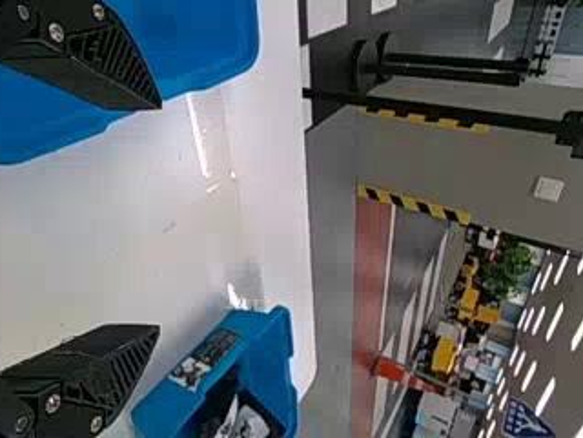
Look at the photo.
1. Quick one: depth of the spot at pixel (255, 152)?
50.4 cm
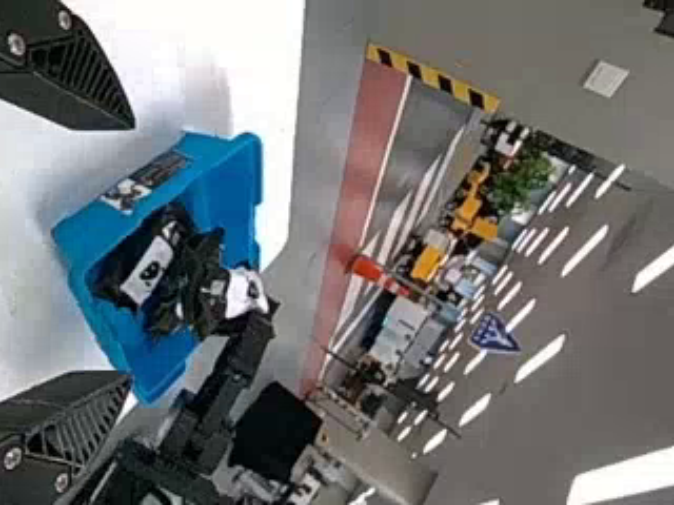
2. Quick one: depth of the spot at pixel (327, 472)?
693.5 cm
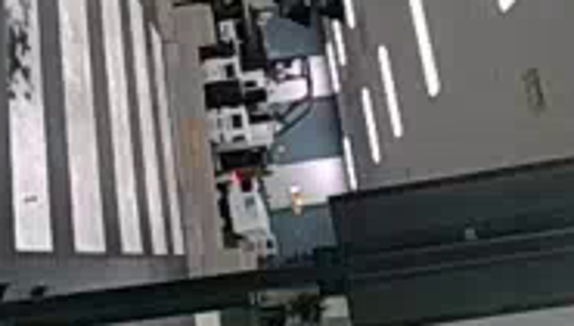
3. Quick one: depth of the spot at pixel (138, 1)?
573.4 cm
